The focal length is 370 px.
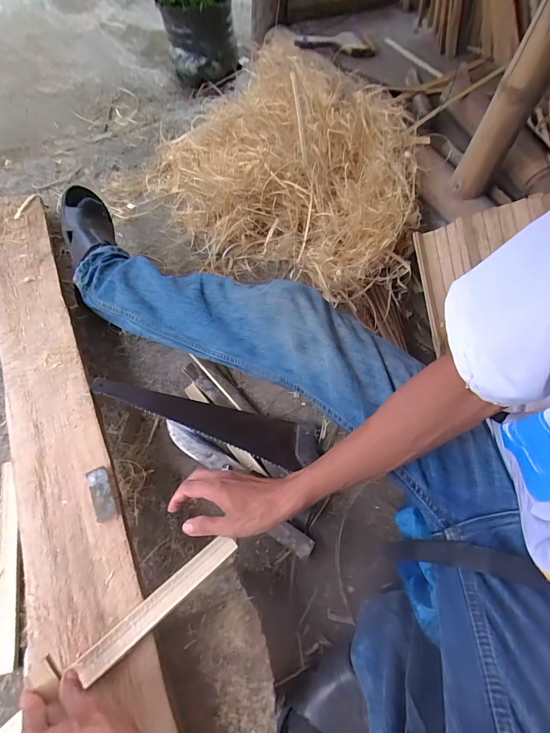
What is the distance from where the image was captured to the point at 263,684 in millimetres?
453

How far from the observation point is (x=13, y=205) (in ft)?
2.690

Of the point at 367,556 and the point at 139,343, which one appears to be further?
the point at 139,343

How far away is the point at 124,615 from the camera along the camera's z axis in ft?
1.417

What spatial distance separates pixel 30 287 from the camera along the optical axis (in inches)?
27.63

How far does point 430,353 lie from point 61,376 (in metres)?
0.721

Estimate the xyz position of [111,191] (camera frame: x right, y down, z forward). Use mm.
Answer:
(-421, -449, 941)

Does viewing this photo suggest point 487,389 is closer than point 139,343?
Yes

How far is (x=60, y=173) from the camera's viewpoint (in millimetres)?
965

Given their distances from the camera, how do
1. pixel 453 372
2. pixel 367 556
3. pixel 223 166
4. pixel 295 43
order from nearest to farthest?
pixel 453 372
pixel 367 556
pixel 223 166
pixel 295 43

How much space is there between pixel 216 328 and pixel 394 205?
17.94 inches

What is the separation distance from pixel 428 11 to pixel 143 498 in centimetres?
145.1

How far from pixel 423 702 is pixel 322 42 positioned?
4.269 ft

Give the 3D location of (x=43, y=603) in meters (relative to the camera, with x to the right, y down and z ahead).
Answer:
(-0.276, 0.283, 0.437)

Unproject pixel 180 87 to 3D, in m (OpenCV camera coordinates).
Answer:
(-0.311, -0.917, 1.200)

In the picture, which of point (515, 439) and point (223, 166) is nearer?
point (515, 439)

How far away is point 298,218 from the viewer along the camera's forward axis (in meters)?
0.824

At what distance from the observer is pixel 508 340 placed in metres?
0.299

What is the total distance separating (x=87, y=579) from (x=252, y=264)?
2.175ft

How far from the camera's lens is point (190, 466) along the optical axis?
64.6 cm

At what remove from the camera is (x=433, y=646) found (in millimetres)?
420

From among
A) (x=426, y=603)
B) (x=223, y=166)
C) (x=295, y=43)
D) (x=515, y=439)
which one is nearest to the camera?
(x=515, y=439)

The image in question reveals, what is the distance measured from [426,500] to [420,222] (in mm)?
572
